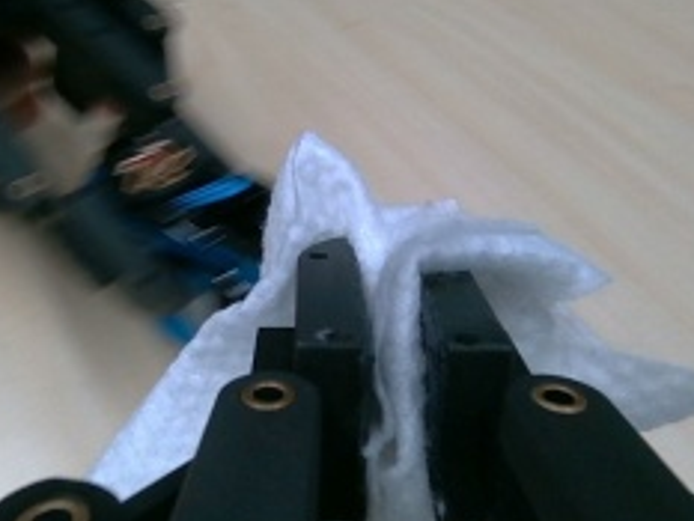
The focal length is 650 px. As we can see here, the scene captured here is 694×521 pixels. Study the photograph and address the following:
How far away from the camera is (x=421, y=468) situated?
0.080 metres

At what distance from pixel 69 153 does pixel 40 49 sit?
0.212ft

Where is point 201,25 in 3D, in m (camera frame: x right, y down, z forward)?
(-0.074, -0.120, 0.322)

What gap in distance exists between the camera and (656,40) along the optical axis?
1.047 ft

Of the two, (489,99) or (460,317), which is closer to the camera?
(460,317)

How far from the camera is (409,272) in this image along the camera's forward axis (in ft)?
0.304

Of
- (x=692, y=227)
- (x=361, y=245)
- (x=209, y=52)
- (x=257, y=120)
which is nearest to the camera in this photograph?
(x=361, y=245)

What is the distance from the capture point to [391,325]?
0.293 feet

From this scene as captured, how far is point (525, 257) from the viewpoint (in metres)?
0.096

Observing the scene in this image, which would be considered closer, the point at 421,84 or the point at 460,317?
the point at 460,317

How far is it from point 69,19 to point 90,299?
90 millimetres

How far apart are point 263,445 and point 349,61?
268 mm

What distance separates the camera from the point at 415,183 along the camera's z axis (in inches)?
9.95

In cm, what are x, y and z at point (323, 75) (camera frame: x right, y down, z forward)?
(-1.1, -8.5, 29.6)

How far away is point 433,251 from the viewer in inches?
3.67

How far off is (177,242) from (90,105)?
0.215ft

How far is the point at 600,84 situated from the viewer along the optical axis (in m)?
0.295
